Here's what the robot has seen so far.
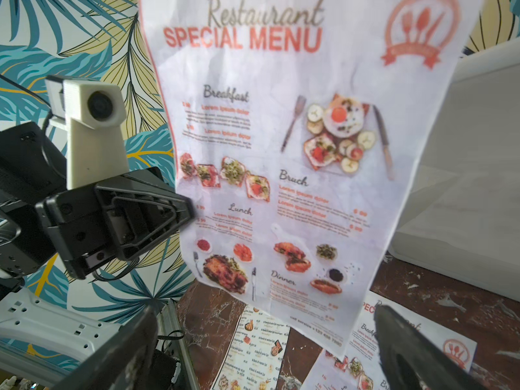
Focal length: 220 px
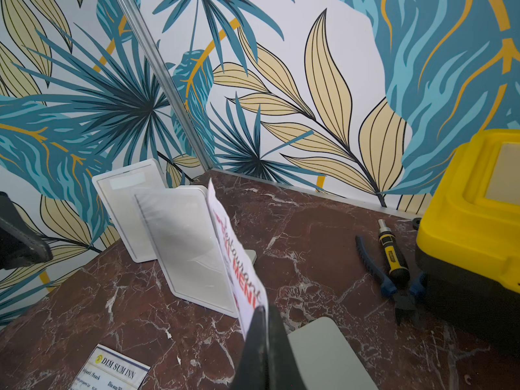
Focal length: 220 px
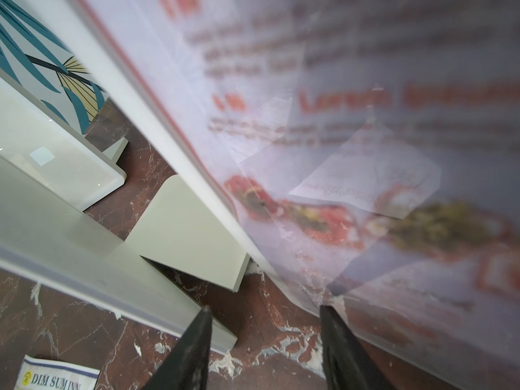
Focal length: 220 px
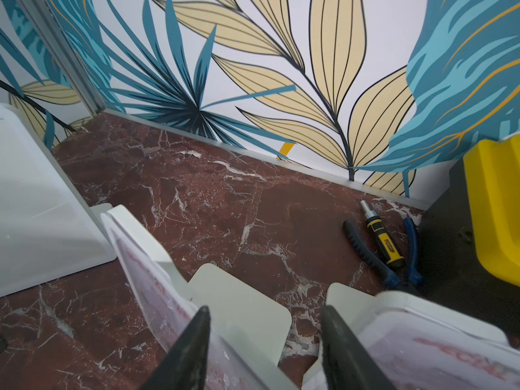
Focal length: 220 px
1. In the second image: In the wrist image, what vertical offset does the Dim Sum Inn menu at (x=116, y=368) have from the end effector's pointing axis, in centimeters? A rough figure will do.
It's 33 cm down.
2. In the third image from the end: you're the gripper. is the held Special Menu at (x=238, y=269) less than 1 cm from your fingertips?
Nope.
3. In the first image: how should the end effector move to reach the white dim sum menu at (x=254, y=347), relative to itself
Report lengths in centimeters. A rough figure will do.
Go 2 cm left, 32 cm down and 17 cm forward.
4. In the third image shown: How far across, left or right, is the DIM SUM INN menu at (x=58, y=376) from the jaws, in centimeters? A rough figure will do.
22 cm left.
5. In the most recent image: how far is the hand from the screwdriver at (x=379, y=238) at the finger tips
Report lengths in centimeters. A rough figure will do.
I estimate 31 cm.
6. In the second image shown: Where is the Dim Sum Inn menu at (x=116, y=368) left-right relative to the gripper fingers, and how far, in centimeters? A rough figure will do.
About 25 cm left, I think.
